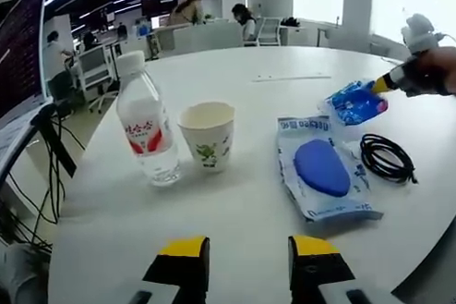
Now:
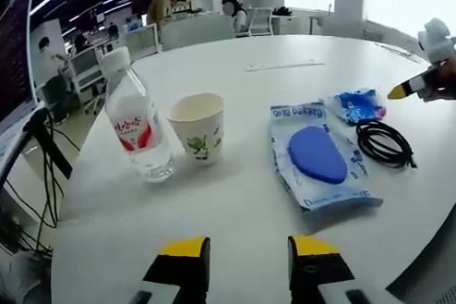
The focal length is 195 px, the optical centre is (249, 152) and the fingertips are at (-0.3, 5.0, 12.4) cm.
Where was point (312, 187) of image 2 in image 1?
[316, 198]
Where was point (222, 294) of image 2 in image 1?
[223, 296]
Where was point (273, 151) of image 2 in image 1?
[280, 161]
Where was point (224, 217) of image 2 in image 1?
[230, 223]
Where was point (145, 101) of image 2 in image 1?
[157, 105]
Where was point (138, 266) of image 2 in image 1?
[140, 267]
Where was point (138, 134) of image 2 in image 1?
[149, 138]
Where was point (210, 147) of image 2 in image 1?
[218, 155]
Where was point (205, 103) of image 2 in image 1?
[216, 111]
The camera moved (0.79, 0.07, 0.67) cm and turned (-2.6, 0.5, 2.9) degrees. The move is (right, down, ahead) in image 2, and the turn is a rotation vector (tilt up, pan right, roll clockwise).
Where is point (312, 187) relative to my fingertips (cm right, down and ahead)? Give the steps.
Match in image 1: (316, 198)
Lens distortion: small
Without the rotation = (316, 198) rotated by (2.6, -0.5, -2.9) degrees = (315, 185)
Shift in x = 315 - 312 = 3 px, too small to triangulate
Estimated depth ≈ 22.1 cm
Right of the camera ≈ 7.5 cm
Down from the camera ≈ 4.1 cm
From the fingertips = (right, down, depth) - fingertips = (7.5, 4.1, 22.1) - (-0.3, 5.0, 12.4) = (7.8, -0.9, 9.7) cm
Would closing now pinch that exact spot? no
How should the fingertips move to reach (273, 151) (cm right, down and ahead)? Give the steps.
Match in image 1: (280, 161)
Lens distortion: small
Without the rotation = (280, 161) rotated by (2.6, -0.5, -2.9) degrees = (278, 151)
Shift in x = 278 - 273 = 5 px, too small to triangulate
Estimated depth ≈ 26.5 cm
Right of the camera = (x - centre x) * depth / focal length = (273 - 249) * 26.5 / 195 = 3.3 cm
Down from the camera = (y - centre y) * depth / focal length = (151 - 152) * 26.5 / 195 = -0.1 cm
From the fingertips = (right, down, depth) - fingertips = (3.3, -0.1, 26.5) - (-0.3, 5.0, 12.4) = (3.6, -5.1, 14.1) cm
Would closing now pinch that exact spot? no
